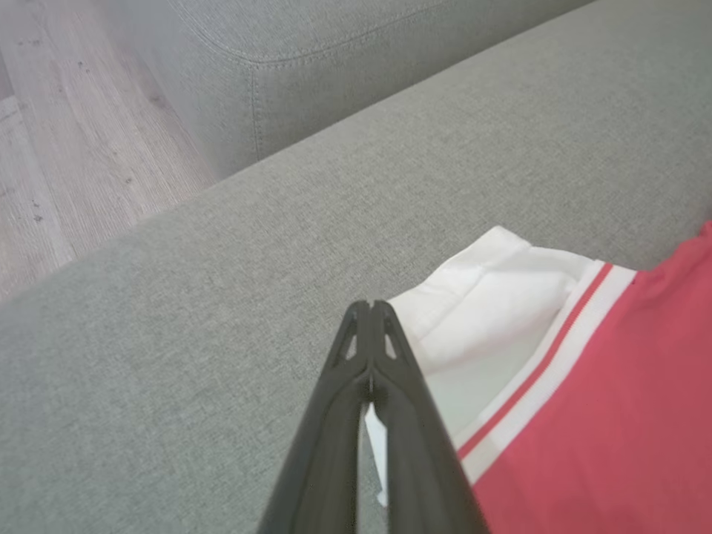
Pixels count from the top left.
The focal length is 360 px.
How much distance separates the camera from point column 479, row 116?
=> I'd say 24.2 centimeters.
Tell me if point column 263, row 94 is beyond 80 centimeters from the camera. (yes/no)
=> No.
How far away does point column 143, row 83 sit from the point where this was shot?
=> Close to 75.6 centimeters.
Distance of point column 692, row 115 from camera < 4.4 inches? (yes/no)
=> No.
